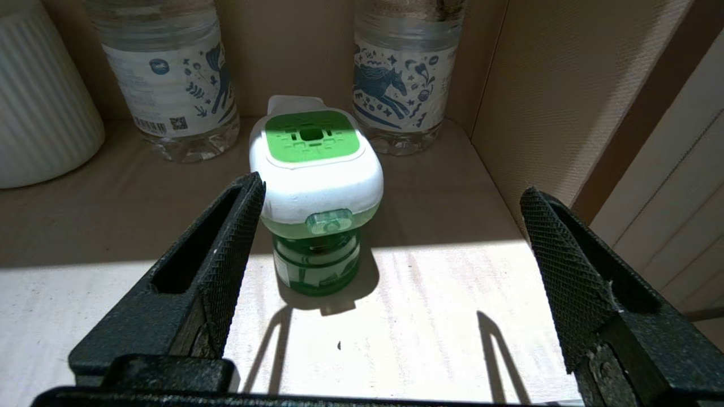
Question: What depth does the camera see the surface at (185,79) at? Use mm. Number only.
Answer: 227

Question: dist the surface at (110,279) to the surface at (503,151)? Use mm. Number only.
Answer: 246

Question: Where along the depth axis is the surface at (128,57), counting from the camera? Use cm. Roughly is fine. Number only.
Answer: 21

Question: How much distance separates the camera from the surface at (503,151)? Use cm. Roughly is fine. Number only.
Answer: 25

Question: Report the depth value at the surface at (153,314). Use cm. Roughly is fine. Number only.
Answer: 7

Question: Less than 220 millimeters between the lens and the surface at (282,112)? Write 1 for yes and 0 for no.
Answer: 1

